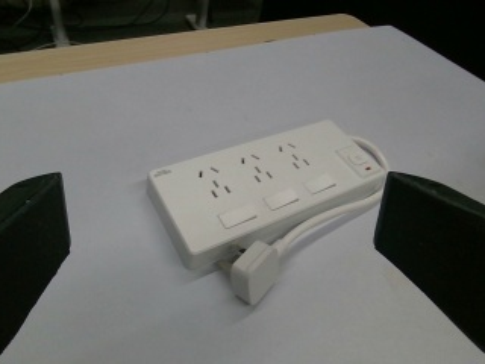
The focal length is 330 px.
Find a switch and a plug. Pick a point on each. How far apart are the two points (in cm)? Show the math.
Switch: pixel (281, 199), depth ≈ 27.5 cm
Plug: pixel (256, 266), depth ≈ 22.4 cm
Difference in the image plane ≈ 5.2 cm
Depth difference = 27.5 - 22.4 = 5.1 cm
Distance = sqrt(difference in the image plane^2 + depth difference^2) = sqrt(5.2^2 + 5.1^2) = 7.3 cm
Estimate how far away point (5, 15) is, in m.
1.700
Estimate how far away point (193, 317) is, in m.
0.233
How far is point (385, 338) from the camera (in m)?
0.238
